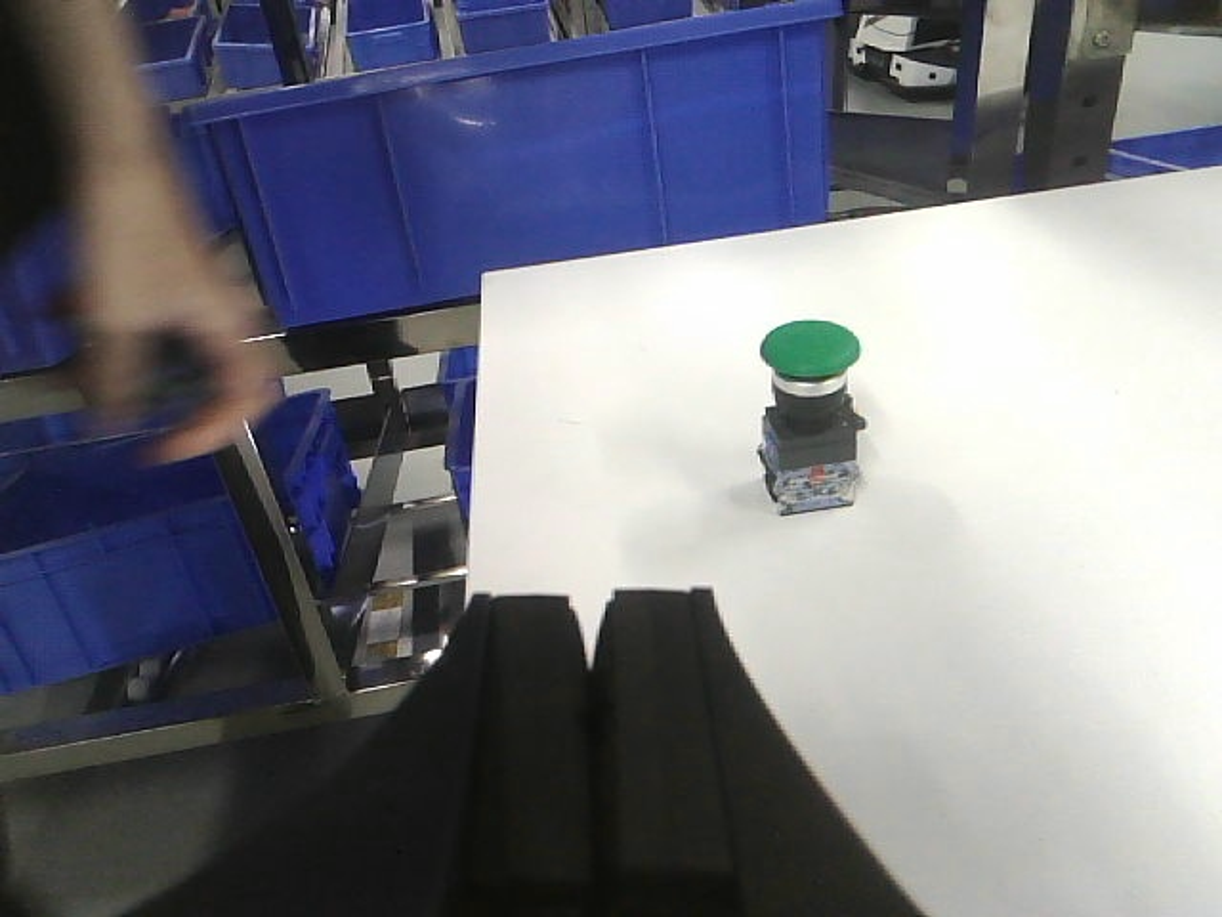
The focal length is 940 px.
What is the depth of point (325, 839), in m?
0.07
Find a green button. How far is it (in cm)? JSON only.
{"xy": [799, 348], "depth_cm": 37.0}
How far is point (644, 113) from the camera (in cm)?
69.2
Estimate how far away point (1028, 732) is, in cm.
29.6
